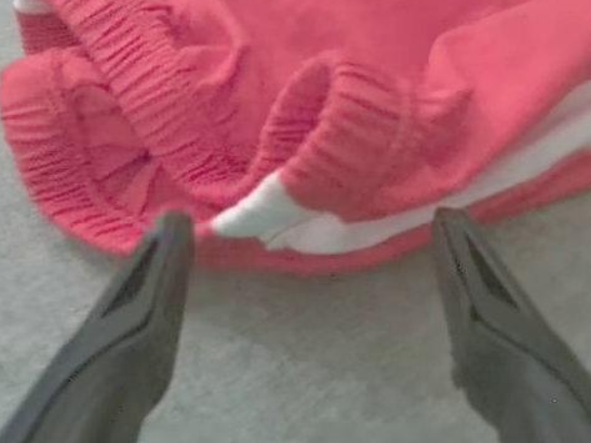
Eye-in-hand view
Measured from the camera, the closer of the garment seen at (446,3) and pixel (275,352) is pixel (275,352).
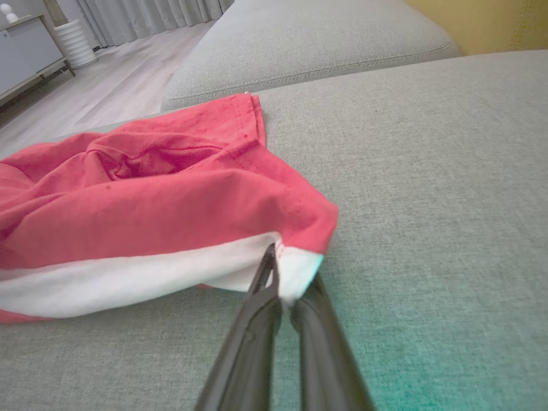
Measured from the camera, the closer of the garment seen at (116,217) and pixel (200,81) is the garment seen at (116,217).
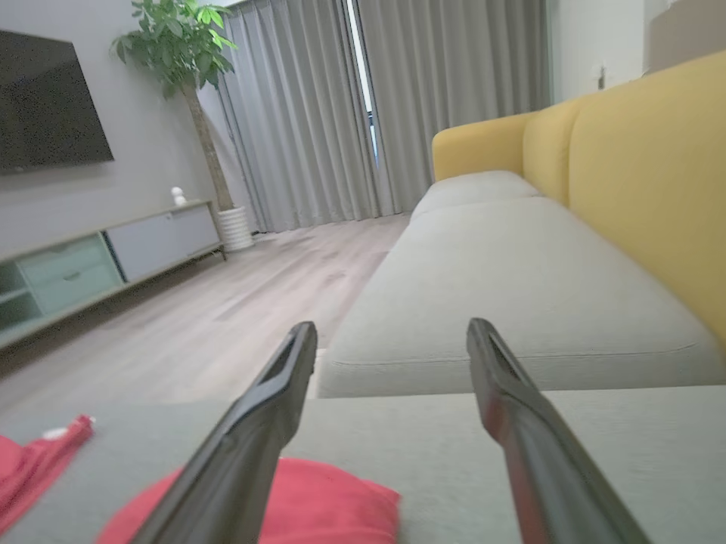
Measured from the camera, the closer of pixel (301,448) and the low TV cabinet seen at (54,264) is pixel (301,448).
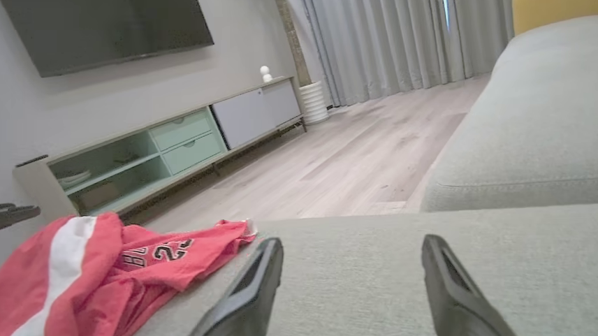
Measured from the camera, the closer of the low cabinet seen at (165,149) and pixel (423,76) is the low cabinet seen at (165,149).
